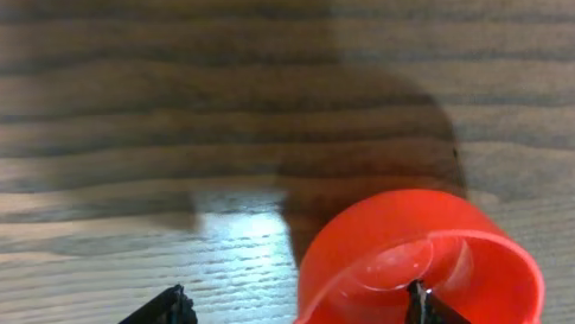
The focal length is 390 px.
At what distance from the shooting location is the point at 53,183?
110 mm

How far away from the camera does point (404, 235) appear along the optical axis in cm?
8.4

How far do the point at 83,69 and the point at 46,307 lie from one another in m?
0.077

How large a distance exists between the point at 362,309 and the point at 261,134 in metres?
0.062

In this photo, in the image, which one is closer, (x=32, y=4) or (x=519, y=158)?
(x=32, y=4)

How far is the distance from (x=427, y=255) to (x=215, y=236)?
2.58 inches

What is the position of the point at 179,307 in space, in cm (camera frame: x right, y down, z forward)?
(-2.5, 3.4, 9.0)

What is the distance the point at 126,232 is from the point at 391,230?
0.256 feet

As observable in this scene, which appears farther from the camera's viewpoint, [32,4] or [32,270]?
[32,270]

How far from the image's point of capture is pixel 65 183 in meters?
0.110

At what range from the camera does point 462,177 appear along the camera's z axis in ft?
0.395

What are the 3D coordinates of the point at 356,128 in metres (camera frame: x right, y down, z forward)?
(0.020, -0.010, 0.112)

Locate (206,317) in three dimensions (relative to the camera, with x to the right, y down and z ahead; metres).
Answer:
(-0.027, 0.052, 0.129)

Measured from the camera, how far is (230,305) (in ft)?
0.420

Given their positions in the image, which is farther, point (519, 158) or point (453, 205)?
point (519, 158)

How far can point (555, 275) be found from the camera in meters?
0.137

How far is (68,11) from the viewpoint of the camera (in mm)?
96

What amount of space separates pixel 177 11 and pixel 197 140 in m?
0.033

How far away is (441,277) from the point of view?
0.387ft

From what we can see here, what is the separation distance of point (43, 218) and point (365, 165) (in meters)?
0.096

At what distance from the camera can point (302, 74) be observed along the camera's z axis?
0.347 ft
